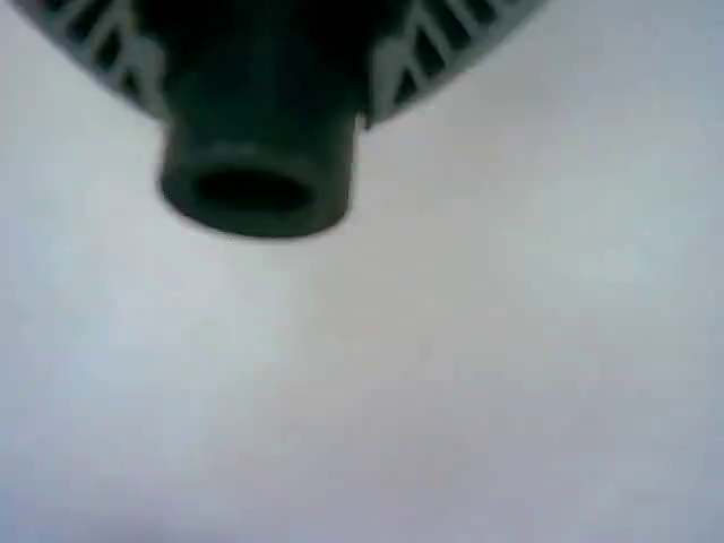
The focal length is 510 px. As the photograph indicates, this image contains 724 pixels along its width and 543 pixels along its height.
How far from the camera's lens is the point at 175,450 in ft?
0.56

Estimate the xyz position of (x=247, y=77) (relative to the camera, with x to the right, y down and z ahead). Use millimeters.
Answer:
(-16, -25, 65)

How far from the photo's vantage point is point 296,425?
0.18m

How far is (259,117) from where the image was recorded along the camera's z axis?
0.209 ft

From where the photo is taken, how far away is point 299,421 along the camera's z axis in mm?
176

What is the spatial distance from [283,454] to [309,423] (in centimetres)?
1.3

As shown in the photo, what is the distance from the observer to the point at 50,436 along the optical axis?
0.565ft

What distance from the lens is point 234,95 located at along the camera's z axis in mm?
65

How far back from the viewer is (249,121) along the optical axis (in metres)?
0.06

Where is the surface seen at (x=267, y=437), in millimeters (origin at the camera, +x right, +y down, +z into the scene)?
(-36, 56, 174)

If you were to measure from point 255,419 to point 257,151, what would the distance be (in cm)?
13.3

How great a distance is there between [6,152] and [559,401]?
23.9 centimetres

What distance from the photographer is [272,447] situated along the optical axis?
172 mm

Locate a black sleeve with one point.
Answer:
(256,171)
